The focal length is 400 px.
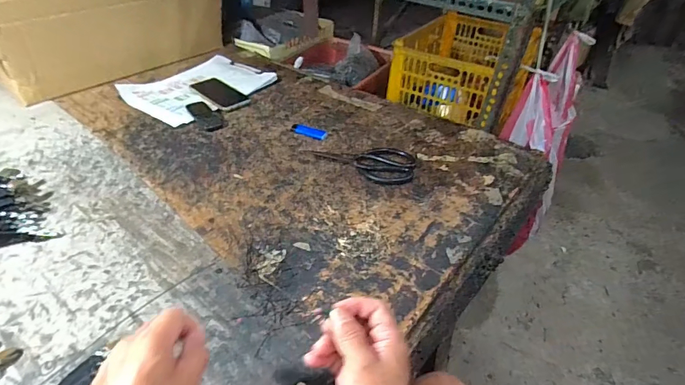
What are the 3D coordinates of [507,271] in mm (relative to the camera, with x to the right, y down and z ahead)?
(614, 295, 1483)

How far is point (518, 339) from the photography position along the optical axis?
131.9 cm

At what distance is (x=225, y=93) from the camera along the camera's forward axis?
0.965 metres

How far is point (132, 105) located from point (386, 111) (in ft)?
1.881

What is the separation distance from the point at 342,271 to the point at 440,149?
0.367 meters

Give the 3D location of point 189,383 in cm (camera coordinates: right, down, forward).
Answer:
(-12.0, 14.9, 31.2)

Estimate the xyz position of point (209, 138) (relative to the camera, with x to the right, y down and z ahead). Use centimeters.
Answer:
(-27.4, -11.1, 82.4)

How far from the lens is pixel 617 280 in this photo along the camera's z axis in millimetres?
1410

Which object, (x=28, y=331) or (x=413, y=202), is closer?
(x=28, y=331)

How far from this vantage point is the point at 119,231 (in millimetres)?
609

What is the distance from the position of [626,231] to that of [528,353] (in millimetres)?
720

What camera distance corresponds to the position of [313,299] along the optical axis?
1.697 ft

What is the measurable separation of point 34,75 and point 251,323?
2.607 feet

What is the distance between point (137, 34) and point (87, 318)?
2.539 feet

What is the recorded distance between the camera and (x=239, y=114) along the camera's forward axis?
899mm

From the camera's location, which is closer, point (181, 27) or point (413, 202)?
point (413, 202)

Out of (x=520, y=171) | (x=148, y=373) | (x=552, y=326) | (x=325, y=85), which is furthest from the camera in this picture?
(x=552, y=326)

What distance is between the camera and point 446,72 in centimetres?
95.6

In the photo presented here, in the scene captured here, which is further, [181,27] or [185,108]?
[181,27]

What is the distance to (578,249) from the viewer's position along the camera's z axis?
159.1cm

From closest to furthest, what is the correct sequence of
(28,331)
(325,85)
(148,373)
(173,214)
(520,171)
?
(148,373) → (28,331) → (173,214) → (520,171) → (325,85)

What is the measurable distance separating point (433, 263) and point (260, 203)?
0.971 feet

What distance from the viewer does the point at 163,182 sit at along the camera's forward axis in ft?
2.323
